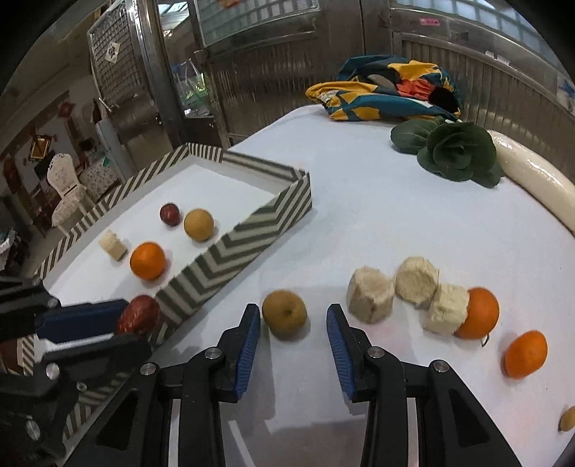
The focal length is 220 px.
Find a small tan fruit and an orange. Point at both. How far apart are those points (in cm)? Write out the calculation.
Small tan fruit: at (284, 311), depth ≈ 11.2 cm
Orange: at (148, 258), depth ≈ 14.4 cm
Gap in the image plane ≈ 10.8 cm
Depth gap = 14.4 − 11.2 = 3.2 cm
Straight-line distance = √(gap in the image plane² + depth gap²) = √(10.8² + 3.2²) = 11.3 cm
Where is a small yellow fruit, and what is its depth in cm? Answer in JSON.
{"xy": [198, 222], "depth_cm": 16.4}
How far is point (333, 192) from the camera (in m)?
0.202
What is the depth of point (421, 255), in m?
0.144
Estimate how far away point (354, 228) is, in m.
0.169
